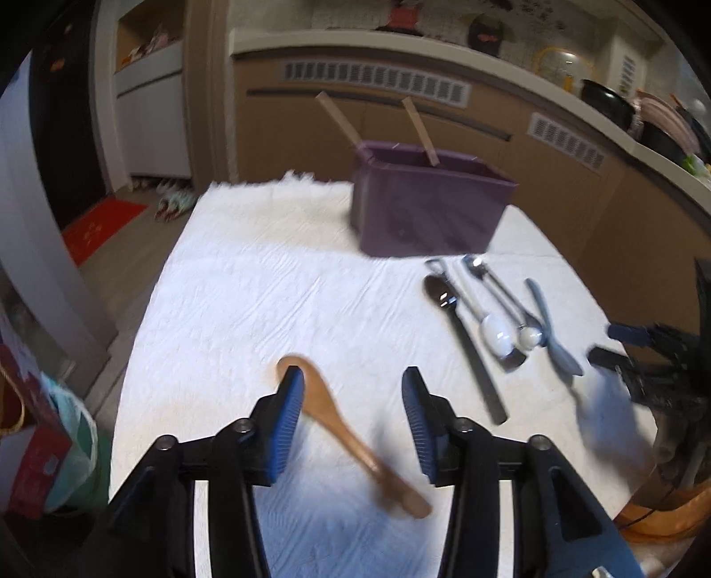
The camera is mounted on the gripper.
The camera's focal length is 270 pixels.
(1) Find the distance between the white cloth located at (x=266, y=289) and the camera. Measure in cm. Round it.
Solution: 25 cm or so.
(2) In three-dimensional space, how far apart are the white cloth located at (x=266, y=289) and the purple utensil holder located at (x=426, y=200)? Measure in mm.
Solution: The distance is about 175 mm.
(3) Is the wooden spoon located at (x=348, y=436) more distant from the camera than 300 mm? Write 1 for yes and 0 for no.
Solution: 0
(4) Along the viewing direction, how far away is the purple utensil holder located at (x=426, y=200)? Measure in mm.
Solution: Roughly 247 mm from the viewpoint.
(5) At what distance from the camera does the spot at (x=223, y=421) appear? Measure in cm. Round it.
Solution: It's 16 cm away.
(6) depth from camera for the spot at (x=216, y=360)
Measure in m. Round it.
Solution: Close to 0.19 m.
